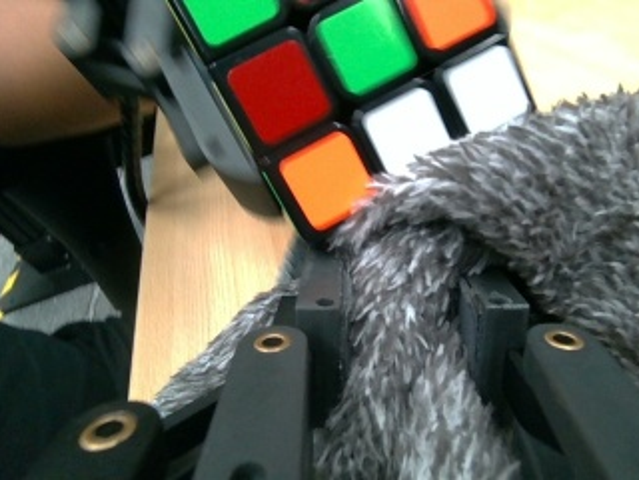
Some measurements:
i need the depth for the point at (488,277)
Use cm.
7.8

Distance, the point at (488,277) to the point at (430,101)? Use cm.
4.2

Of the point at (430,101) and the point at (134,77), is the latter farther from the camera? (yes/no)
Yes.

